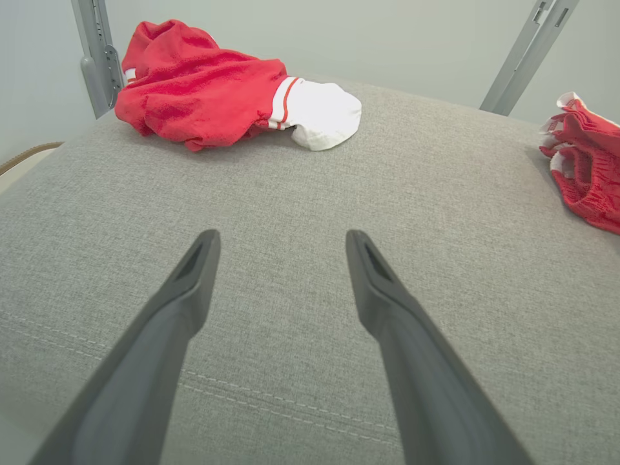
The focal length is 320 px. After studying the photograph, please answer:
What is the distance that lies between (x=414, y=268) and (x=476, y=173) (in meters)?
0.15

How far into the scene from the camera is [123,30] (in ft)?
2.45

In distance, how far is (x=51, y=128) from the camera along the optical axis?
609 mm

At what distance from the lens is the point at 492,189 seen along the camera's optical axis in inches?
12.54

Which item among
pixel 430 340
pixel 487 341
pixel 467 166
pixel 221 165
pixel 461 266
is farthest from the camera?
pixel 467 166

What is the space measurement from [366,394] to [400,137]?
268 mm

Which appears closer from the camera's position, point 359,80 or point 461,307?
point 461,307

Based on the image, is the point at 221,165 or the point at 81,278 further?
the point at 221,165

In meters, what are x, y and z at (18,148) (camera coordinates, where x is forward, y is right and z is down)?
(0.531, -0.562, -0.162)

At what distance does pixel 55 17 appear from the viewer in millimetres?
553

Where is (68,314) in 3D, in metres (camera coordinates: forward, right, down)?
(0.185, -0.154, 0.053)

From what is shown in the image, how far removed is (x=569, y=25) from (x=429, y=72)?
27.5cm

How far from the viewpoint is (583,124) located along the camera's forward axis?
308 mm

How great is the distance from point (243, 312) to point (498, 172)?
0.974 feet

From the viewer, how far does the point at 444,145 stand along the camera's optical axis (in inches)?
14.33

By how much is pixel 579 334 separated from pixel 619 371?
3.1 centimetres

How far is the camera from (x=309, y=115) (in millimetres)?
306

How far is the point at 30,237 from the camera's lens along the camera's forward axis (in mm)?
203

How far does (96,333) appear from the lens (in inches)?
7.23

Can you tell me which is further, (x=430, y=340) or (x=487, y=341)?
(x=487, y=341)

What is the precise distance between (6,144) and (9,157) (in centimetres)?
2.6

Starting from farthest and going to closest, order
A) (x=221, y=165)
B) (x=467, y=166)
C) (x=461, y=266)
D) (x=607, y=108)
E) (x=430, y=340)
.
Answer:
(x=607, y=108) > (x=467, y=166) > (x=221, y=165) > (x=461, y=266) > (x=430, y=340)

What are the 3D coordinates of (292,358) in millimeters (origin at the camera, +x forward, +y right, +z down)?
(196, -11, 78)
